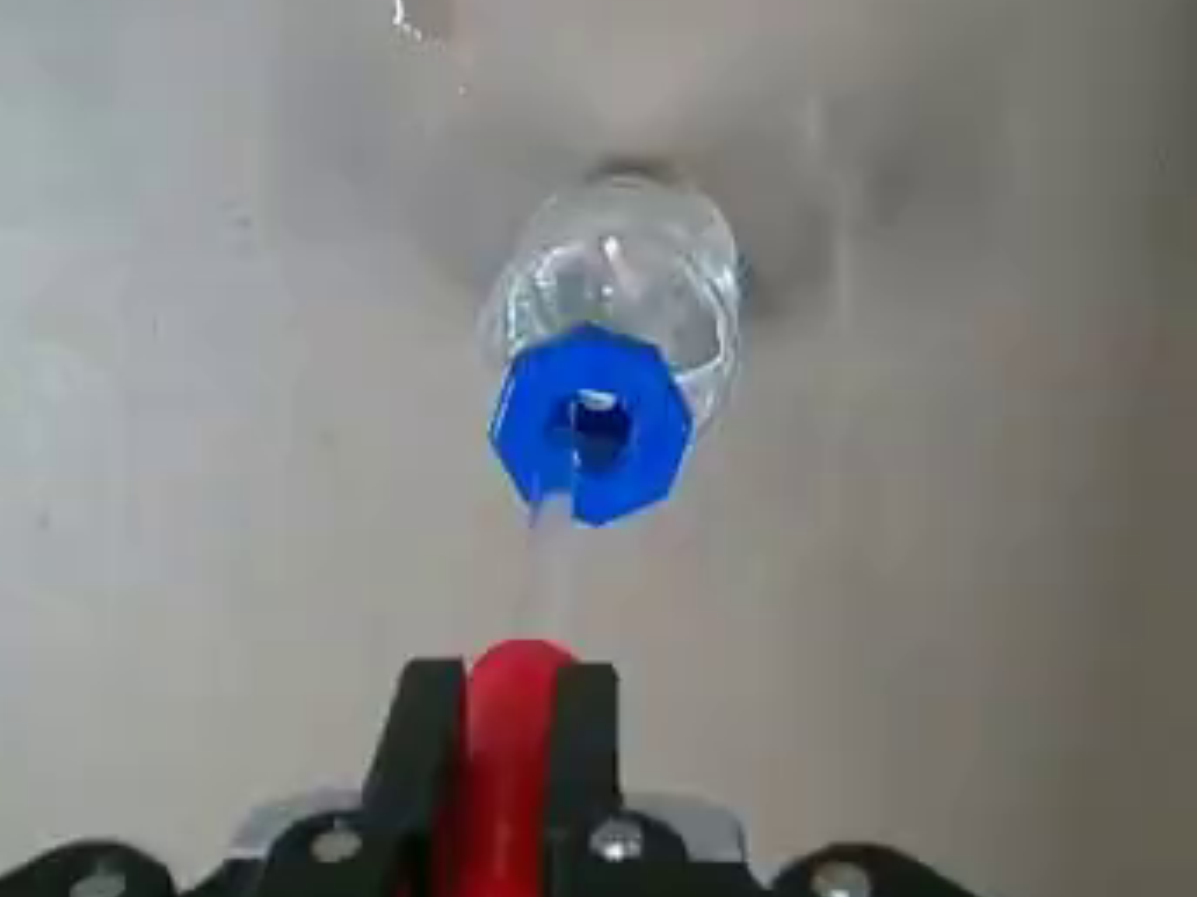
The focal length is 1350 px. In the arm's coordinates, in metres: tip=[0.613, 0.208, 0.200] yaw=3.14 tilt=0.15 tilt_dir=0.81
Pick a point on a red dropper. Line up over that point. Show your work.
Red dropper: pixel (506, 752)
Where the gripper would land: (597, 440)
Offset right in the image ≈ 0.001 m
Offset up in the image ≈ 0.004 m
Image right, in the arm's axes = (cos(yaw), sin(yaw)) = (cos(3.14), sin(3.14)) = (-1.000, 0.002)
Image up, in the arm's axes = (-sin(yaw), cos(yaw)) = (-0.002, -1.000)
Move = offset right · image right + offset up · image up = 0.001 · (-1.000, 0.002) + 0.004 · (-0.002, -1.000) = (-0.001, -0.004) m
Target = tip + move = (0.613, 0.208) + (-0.001, -0.004) = (0.612, 0.204) m
Distance to move = √((-0.001)² + (-0.004)²) = 0.004 m
Already lined up (within 0.02 m)? 0.004 < 0.02, so yes
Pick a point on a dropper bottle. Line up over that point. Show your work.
Dropper bottle: pixel (610, 328)
Where the gripper would land: (597, 440)
Offset right in the image ≈ 0.002 m
Offset up in the image ≈ 0.020 m
Image right, in the arm's axes = (cos(yaw), sin(yaw)) = (cos(3.14), sin(3.14)) = (-1.000, 0.002)
Image up, in the arm's axes = (-sin(yaw), cos(yaw)) = (-0.002, -1.000)
Move = offset right · image right + offset up · image up = 0.002 · (-1.000, 0.002) + 0.020 · (-0.002, -1.000) = (-0.002, -0.020) m
Target = tip + move = (0.613, 0.208) + (-0.002, -0.020) = (0.611, 0.188) m
Distance to move = √((-0.002)² + (-0.020)²) = 0.02010 m
Already lined up (within 0.02 m)? 0.02010 ≥ 0.02, so no
